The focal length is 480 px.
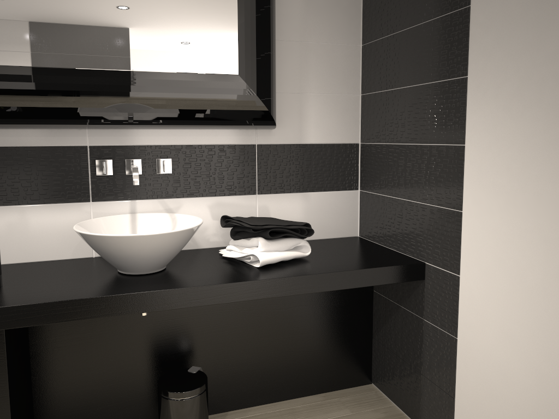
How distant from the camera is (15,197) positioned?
7.49 ft

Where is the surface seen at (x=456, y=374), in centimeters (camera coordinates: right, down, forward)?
(78, 80, 213)

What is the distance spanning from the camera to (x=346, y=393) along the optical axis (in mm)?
2735

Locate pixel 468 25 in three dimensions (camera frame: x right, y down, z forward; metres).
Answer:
(0.77, -0.68, 1.96)

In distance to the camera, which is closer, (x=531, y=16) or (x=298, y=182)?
(x=531, y=16)

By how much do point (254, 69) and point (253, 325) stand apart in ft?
4.32

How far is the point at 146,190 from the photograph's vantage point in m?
2.48

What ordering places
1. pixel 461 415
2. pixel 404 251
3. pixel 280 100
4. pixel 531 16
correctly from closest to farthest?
pixel 531 16, pixel 461 415, pixel 404 251, pixel 280 100

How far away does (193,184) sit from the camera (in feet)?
8.38

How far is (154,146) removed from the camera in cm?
247

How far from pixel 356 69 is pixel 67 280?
6.16 ft

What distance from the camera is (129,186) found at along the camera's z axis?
2.45 meters

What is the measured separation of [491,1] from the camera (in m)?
1.85

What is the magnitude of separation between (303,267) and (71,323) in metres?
1.11

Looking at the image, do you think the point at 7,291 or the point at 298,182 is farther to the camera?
the point at 298,182

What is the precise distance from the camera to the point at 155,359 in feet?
7.87

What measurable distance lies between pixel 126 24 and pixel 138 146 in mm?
600

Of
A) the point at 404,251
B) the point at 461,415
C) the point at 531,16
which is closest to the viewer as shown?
the point at 531,16

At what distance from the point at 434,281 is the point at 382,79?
108cm

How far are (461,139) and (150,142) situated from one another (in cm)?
148

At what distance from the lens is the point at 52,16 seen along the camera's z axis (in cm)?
202

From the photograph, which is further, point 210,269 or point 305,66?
point 305,66

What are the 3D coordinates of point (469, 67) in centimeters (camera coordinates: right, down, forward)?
(77, -51, 197)
